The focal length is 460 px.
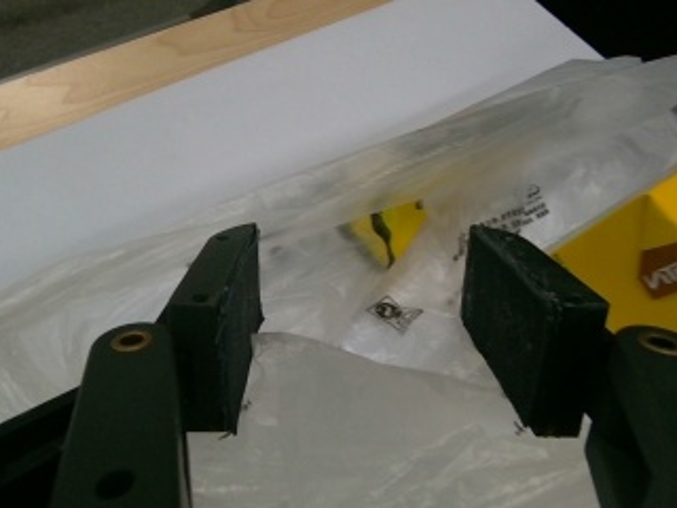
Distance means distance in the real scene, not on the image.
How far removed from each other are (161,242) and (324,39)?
0.572 feet

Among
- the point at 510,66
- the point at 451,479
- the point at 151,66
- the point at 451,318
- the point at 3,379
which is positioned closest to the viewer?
the point at 3,379

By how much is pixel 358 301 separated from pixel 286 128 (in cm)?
10.5

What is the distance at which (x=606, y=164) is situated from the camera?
288 millimetres

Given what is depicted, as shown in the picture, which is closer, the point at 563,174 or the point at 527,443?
the point at 527,443

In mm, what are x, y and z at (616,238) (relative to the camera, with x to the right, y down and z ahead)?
(85, -5, 143)

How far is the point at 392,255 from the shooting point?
0.700 feet

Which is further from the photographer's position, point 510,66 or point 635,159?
point 510,66

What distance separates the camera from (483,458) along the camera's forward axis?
193 mm

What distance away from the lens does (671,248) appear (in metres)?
0.132

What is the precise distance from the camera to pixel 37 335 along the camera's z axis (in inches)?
6.67

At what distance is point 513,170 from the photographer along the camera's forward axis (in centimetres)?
26.4

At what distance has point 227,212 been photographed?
0.706 feet

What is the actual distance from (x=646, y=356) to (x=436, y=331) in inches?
5.79

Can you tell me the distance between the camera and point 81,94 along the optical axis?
9.72 inches

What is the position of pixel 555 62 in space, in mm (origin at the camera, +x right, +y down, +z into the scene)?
(161, -143, 348)

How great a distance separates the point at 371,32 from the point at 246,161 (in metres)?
0.143
